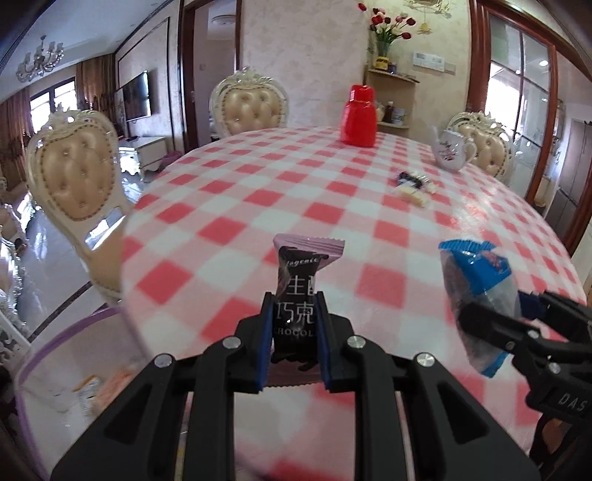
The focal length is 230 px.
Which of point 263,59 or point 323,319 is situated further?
point 263,59

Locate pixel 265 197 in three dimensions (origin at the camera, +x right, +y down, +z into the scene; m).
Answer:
(-0.053, -0.083, 0.397)

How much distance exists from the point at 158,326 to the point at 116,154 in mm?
1072

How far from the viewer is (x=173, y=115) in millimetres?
2207

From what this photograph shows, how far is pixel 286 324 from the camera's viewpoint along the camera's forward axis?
0.338 feet

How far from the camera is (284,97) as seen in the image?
4.330ft

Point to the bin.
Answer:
(48,370)

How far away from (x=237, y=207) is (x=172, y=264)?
0.153 m

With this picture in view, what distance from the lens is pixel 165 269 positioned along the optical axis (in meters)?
0.246

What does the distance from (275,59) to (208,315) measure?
71.17 inches

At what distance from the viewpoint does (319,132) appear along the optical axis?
0.928 m

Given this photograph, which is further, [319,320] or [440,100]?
[440,100]

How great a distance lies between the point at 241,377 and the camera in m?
0.065

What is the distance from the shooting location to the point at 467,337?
98 millimetres

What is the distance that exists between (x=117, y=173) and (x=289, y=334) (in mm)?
1171

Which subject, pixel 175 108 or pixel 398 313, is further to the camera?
pixel 175 108

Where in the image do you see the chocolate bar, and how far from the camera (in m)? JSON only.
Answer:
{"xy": [296, 296], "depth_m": 0.108}

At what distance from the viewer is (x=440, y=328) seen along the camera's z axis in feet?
0.632

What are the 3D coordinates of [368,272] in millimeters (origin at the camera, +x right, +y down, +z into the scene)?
(87, 34, 260)
